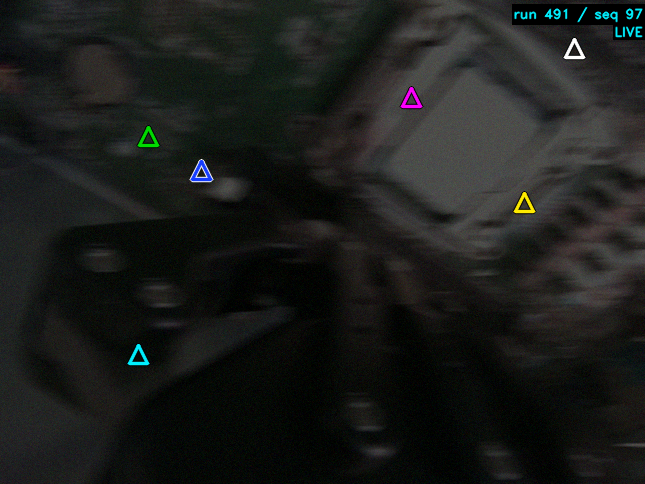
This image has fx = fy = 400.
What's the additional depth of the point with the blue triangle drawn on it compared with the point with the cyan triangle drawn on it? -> 8.9 cm.
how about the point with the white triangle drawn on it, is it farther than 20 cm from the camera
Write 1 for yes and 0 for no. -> 0
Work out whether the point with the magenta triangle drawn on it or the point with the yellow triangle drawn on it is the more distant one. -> The point with the yellow triangle drawn on it.
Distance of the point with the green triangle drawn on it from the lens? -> 14.9 cm.
